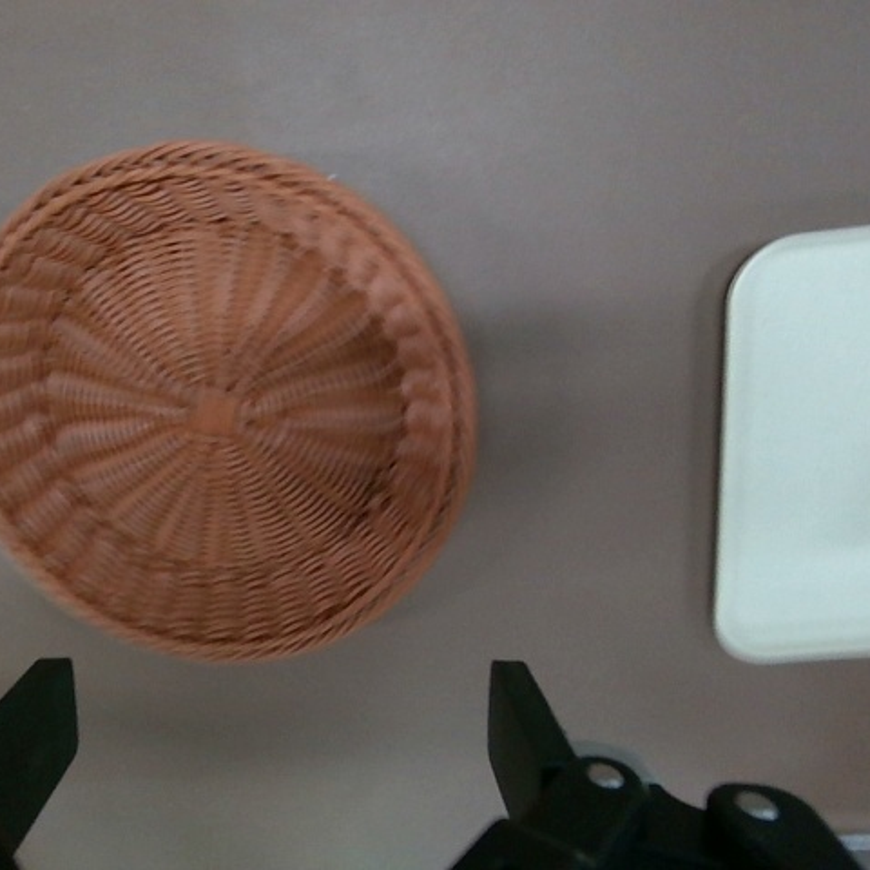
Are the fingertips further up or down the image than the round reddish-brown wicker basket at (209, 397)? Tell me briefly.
The fingertips are further down in the image.
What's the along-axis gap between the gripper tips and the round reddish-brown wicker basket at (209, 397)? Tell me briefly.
That'd be 10.6 in.
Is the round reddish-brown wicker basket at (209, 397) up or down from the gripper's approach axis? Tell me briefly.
Shift up.
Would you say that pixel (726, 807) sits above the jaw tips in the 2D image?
No.
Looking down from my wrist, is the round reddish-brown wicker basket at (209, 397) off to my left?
yes
